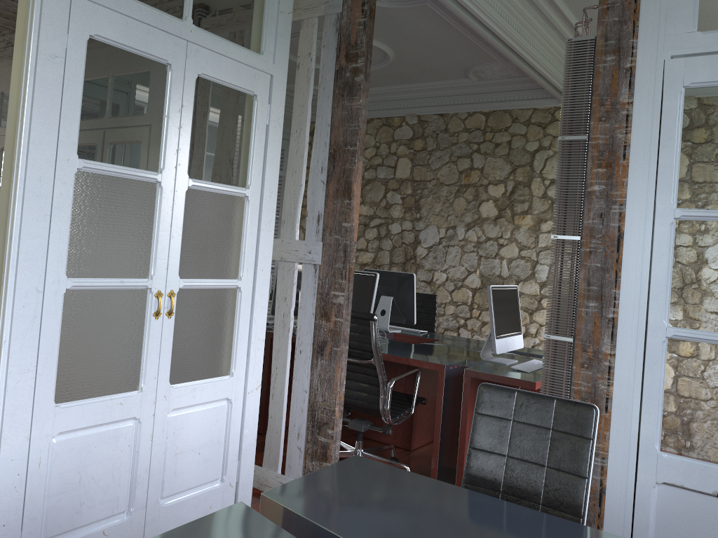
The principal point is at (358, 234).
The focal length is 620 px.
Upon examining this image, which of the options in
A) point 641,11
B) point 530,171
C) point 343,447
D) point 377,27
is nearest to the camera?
point 641,11

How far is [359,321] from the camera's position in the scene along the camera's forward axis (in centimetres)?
351

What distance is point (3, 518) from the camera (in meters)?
2.05

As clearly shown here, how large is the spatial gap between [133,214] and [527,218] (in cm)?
396

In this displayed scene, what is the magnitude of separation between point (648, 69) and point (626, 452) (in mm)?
1429

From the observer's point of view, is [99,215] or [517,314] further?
[517,314]

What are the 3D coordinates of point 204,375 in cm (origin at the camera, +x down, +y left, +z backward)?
(64, 69, -278)

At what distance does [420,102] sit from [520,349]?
2.80 metres

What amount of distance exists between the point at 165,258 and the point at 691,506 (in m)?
2.17

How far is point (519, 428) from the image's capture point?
2.18 metres

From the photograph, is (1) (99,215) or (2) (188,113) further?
(2) (188,113)

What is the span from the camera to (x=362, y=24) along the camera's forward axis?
3200 mm

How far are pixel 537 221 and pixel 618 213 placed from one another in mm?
3248

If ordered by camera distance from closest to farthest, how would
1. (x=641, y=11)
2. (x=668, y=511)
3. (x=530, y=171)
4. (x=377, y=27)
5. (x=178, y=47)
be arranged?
(x=668, y=511) < (x=641, y=11) < (x=178, y=47) < (x=377, y=27) < (x=530, y=171)

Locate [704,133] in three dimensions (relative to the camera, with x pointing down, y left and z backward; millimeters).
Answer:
(-362, -1240, -2229)

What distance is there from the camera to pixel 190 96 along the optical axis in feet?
8.58

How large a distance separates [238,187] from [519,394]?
1.54 m

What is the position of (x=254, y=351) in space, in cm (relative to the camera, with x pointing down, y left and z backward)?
(57, 50, -301)

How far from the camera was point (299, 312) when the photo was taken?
3.31 m

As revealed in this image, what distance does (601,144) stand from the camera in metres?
2.40

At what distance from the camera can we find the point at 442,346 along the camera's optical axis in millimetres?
4405

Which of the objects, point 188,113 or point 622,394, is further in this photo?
point 188,113

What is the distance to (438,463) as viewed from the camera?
365cm
